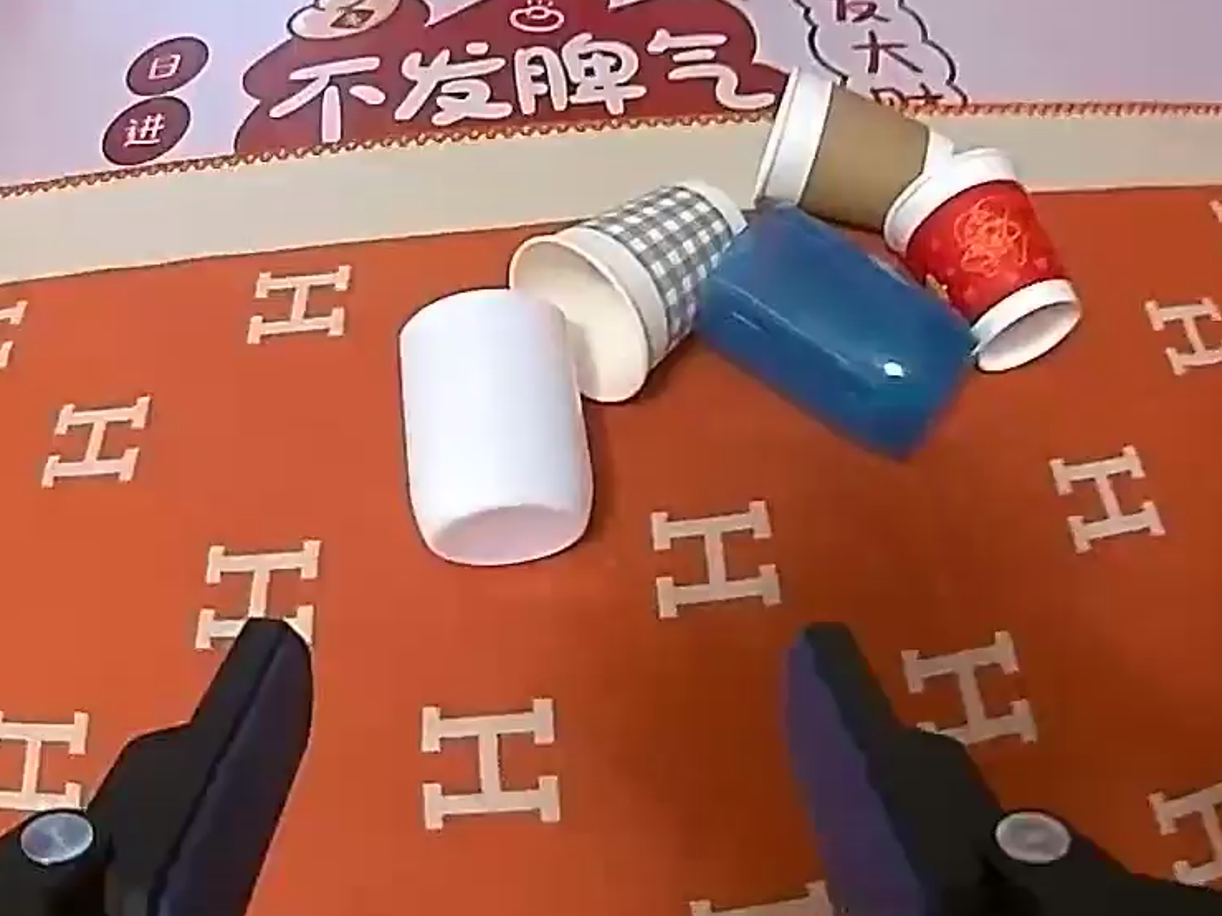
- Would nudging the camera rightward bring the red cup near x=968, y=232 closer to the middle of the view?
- yes
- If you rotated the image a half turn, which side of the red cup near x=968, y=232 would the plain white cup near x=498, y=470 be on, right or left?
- right
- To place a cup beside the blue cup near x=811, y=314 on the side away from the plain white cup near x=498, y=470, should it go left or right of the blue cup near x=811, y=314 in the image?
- right
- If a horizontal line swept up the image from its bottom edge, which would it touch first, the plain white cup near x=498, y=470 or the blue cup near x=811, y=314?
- the plain white cup
